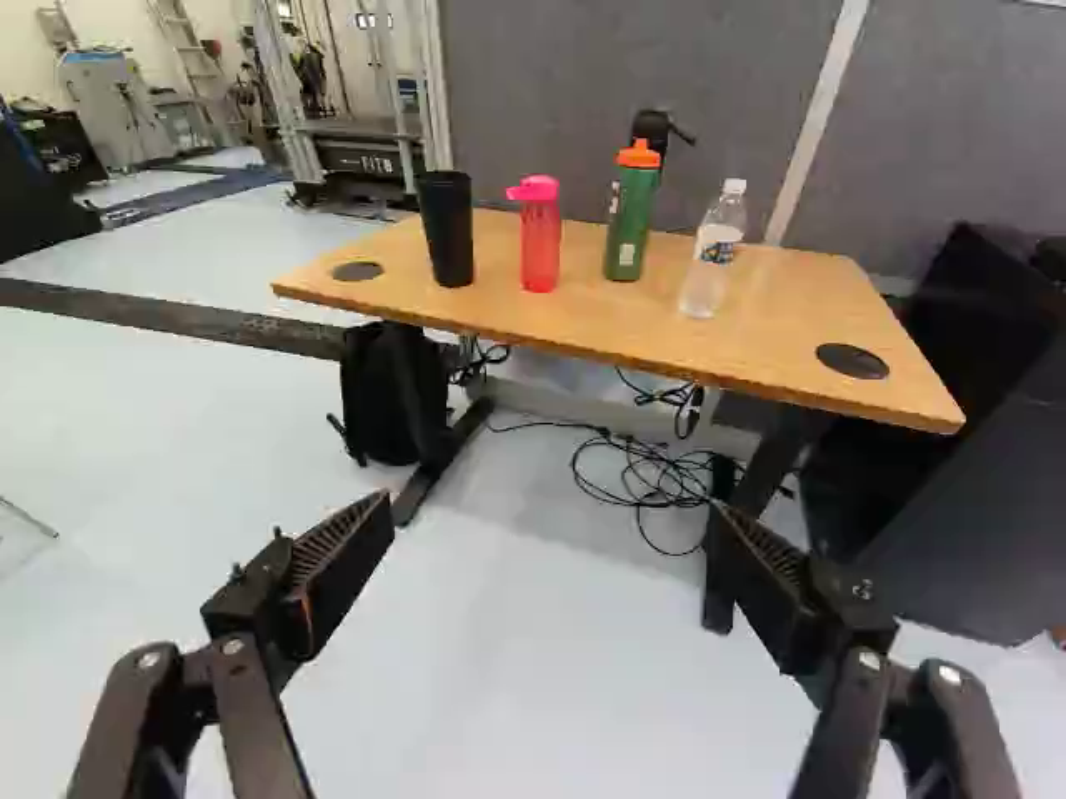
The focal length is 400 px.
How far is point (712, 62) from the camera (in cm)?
78.1
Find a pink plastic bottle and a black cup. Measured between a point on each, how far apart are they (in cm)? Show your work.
Pink plastic bottle: pixel (538, 190), depth ≈ 59.2 cm
Black cup: pixel (442, 190), depth ≈ 58.5 cm
Gap across the image ≈ 14.2 cm
Depth gap = 59.2 - 58.5 = 0.7 cm
Distance = √(gap across the image² + depth gap²) = √(14.2² + 0.7²) = 14.2 cm
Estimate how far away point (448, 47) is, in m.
0.910
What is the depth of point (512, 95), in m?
0.929
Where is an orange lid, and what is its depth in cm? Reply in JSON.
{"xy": [638, 157], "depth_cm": 61.1}
